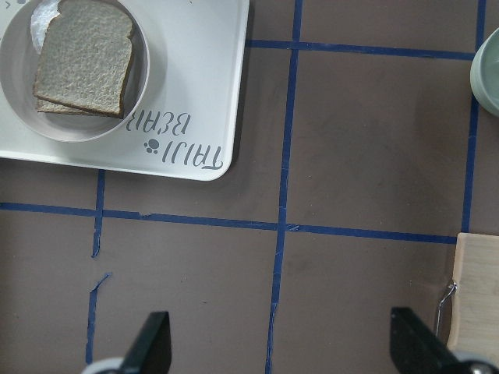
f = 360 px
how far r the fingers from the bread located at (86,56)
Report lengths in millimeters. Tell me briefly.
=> The gap between the jaw tips and the bread located at (86,56) is about 420 millimeters.
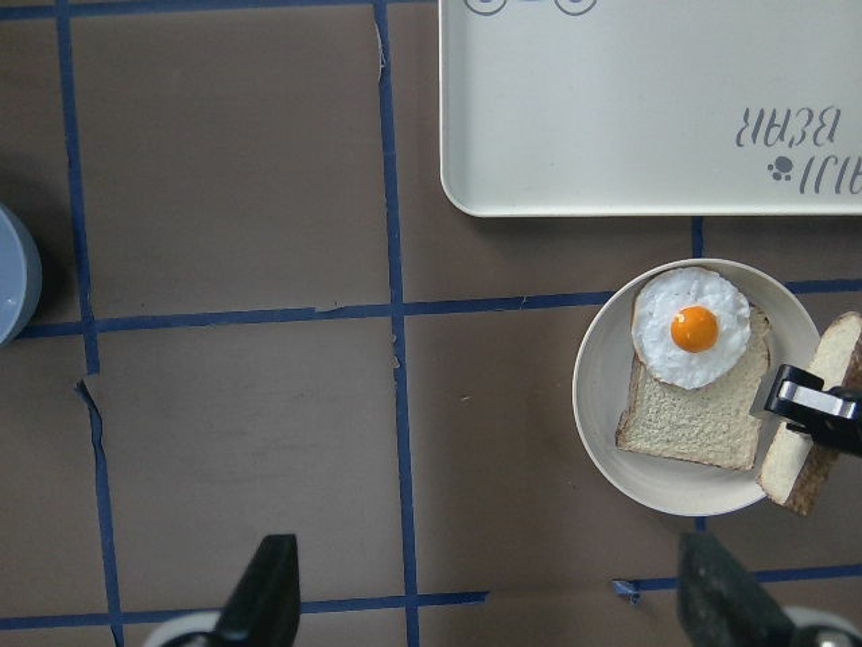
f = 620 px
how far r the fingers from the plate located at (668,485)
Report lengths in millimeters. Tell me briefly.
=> The gap between the jaw tips and the plate located at (668,485) is about 388 millimeters.
